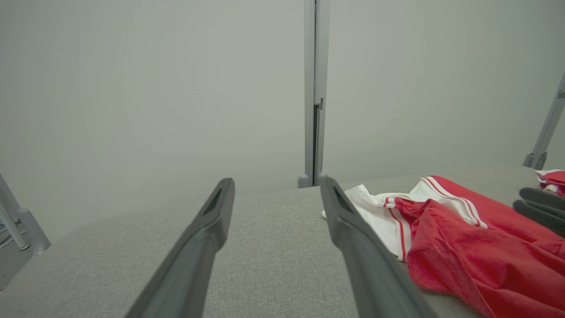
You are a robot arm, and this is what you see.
> Estimate how far from the lens pixel <344, 66> is. Answer in m.
About 0.643 m.
> Tell me the distance from the viewpoint to the garment at <463, 239>. Answer in m.
About 0.218 m.
> Let me know whether pixel <216, 228> is farther from the camera than 0.1 m.
No.
> In this picture, how far from the camera is pixel <65, 179> (m)?
About 0.643 m.
> distance from pixel <157, 219> to the garment at <463, 239> (m)?
About 0.440 m.
> How far off is pixel <394, 46> from whoever took this picture (m)?
About 0.637 m.
> Tell me which of pixel <322, 284> and pixel <142, 70> sits nearer to the lens.
Pixel <322, 284>.
